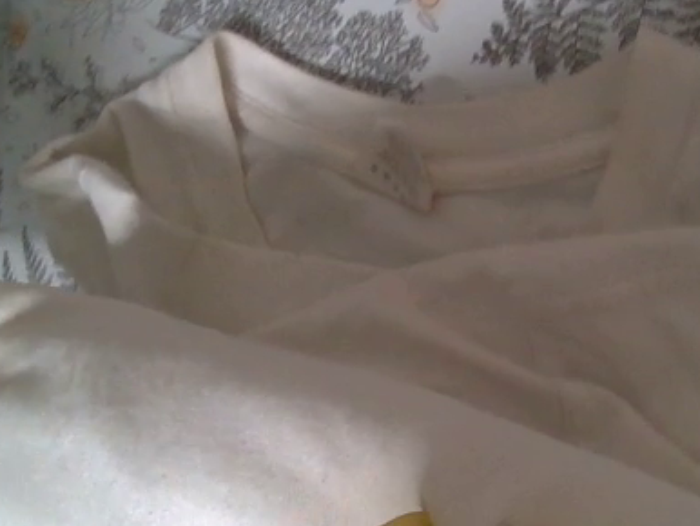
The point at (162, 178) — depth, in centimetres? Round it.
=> About 28 cm
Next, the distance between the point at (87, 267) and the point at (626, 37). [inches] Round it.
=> About 9 in
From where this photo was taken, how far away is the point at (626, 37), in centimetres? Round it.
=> About 19 cm
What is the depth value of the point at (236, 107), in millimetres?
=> About 274 mm
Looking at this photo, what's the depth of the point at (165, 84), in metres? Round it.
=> About 0.28 m
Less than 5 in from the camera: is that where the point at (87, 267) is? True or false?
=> False
